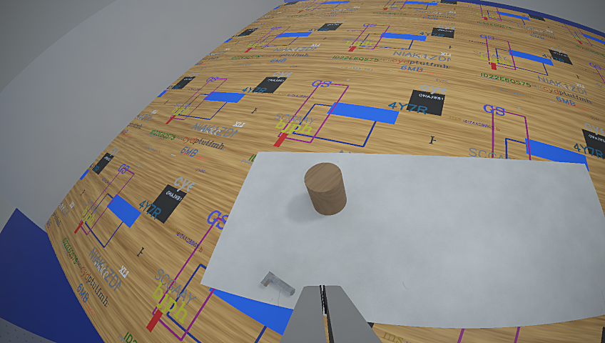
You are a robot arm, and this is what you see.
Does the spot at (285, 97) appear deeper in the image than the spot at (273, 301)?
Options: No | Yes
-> Yes
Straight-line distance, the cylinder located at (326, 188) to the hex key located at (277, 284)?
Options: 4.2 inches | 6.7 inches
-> 4.2 inches
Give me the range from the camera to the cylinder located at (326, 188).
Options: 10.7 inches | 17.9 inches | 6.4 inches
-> 10.7 inches
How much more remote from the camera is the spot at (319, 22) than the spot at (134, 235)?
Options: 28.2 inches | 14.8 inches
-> 14.8 inches
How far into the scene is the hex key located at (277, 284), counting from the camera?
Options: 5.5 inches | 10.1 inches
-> 10.1 inches
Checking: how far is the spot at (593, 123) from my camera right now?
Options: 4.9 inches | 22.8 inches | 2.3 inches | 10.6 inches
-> 10.6 inches
